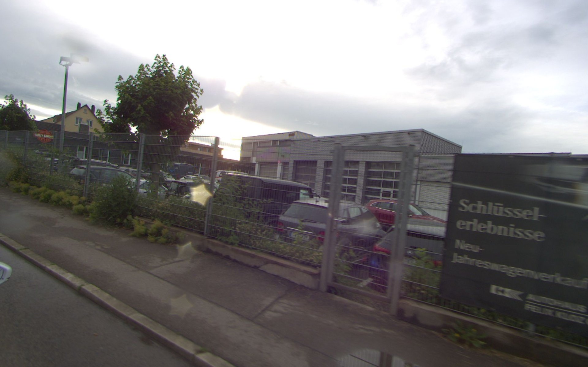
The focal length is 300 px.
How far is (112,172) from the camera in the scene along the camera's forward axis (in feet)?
25.5

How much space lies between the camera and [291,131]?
57767 mm

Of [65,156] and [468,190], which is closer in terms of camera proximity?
[468,190]

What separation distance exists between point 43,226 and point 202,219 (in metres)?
3.46

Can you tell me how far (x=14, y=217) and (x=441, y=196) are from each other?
841 inches

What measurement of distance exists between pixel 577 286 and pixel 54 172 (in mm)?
12805

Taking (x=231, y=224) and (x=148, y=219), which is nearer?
(x=231, y=224)

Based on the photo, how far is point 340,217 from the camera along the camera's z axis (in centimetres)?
444

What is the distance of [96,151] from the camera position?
826cm

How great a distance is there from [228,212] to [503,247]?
4195 mm

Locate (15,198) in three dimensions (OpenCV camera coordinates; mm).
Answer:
(-8623, 195, 9296)

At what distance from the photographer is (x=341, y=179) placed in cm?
441

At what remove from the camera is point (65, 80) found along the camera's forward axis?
1137cm

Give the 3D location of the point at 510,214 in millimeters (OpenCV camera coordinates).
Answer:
(2362, 237, 3321)

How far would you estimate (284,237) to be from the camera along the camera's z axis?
5613 mm

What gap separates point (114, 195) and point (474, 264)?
715 cm

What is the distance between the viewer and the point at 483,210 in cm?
347

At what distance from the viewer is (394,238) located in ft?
12.9

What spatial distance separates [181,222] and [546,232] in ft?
19.8

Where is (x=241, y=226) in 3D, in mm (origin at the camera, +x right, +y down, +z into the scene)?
(-1044, 642, 5814)

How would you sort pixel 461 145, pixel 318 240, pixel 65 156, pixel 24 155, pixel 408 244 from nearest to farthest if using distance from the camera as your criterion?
1. pixel 408 244
2. pixel 318 240
3. pixel 65 156
4. pixel 24 155
5. pixel 461 145

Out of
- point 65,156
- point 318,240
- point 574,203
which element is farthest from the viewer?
point 65,156
